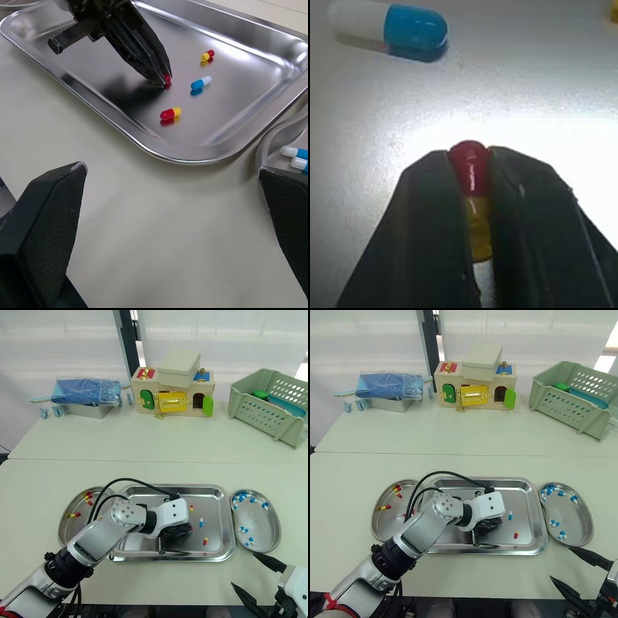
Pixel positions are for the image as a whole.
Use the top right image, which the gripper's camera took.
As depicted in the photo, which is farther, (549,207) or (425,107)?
(425,107)

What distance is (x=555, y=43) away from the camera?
4.65 inches

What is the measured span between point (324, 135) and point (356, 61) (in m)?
0.017

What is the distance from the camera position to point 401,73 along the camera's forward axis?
0.381 feet

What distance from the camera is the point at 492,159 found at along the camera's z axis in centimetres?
9.8

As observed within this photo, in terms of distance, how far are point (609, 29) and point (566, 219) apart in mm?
56

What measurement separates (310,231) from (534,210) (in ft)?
0.158

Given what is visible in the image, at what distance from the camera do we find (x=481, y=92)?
0.376 feet

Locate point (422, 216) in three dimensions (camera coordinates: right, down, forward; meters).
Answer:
(-0.005, 0.008, 0.077)

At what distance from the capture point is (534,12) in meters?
0.121

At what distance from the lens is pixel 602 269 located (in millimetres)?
71

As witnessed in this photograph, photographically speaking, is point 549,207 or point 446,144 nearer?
point 549,207

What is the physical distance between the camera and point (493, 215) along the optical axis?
0.093 meters

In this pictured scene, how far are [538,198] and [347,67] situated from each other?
2.18 inches

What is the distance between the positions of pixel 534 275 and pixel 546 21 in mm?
66

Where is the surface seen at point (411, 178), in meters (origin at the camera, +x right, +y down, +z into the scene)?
(-0.008, 0.004, 0.087)

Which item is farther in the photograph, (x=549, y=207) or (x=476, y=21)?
(x=476, y=21)

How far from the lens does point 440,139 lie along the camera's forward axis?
111mm

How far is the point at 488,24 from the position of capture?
12.0cm

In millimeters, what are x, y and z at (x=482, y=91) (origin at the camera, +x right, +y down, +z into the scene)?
(4, -12, 115)

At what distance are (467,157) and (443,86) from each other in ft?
0.065
